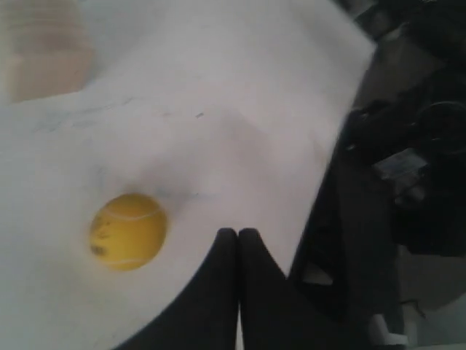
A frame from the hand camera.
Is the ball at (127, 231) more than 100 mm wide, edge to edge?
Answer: no
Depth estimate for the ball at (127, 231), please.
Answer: 26.7 cm
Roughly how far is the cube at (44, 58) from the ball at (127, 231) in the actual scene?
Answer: 15.3 cm
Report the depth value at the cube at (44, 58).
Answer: 28.9 cm
